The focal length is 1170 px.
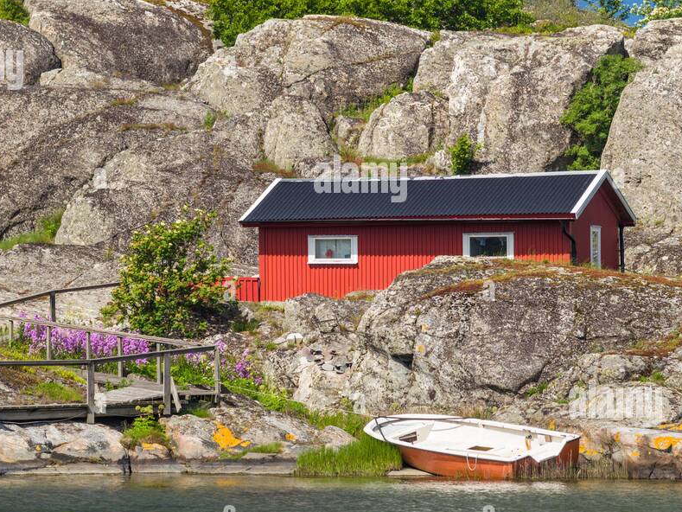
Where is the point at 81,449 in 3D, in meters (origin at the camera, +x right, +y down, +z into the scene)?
(-6.44, 4.79, 29.43)

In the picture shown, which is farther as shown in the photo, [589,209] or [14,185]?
[14,185]

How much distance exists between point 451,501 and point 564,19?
182 ft

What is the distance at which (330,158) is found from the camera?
183ft

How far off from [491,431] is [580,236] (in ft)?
42.8

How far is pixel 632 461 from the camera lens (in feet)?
92.1

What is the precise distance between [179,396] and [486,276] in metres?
9.98

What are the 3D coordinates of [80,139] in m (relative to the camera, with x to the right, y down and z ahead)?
(-12.45, -5.57, 56.29)

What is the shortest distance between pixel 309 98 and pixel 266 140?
463cm

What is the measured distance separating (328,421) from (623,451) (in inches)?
333

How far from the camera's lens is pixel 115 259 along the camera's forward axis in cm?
4693

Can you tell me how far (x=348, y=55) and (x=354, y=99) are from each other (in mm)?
3130

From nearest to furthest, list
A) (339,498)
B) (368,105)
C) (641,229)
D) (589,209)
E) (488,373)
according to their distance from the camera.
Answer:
1. (339,498)
2. (488,373)
3. (589,209)
4. (641,229)
5. (368,105)

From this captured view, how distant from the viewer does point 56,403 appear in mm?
31453

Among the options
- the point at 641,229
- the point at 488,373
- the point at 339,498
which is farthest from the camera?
the point at 641,229

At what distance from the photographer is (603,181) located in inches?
1687

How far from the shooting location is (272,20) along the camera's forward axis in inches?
2574

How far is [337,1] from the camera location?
69018mm

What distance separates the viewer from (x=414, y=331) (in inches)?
1331

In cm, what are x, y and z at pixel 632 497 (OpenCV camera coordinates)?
(630, 522, 2545)

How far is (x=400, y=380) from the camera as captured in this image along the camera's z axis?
112ft

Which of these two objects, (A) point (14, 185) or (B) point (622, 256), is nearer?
(B) point (622, 256)

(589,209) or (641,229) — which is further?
(641,229)
